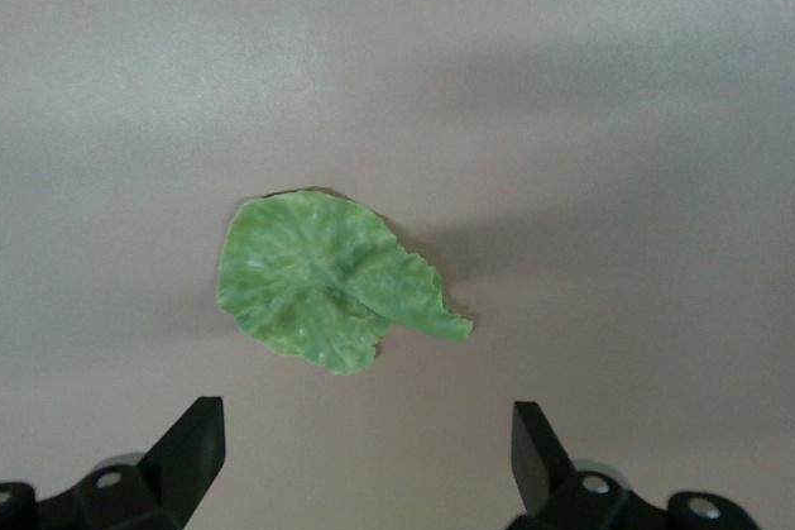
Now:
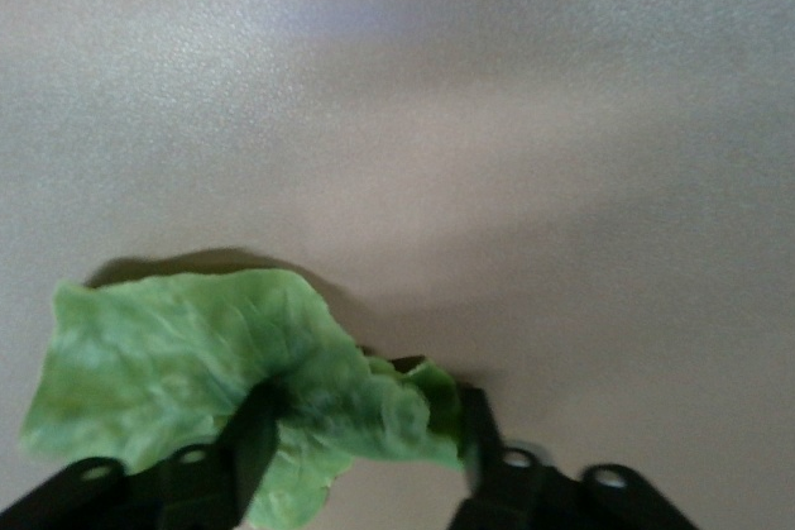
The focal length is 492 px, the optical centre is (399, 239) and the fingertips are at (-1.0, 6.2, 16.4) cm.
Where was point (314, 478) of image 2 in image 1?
[369, 337]
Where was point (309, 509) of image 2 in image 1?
[365, 358]
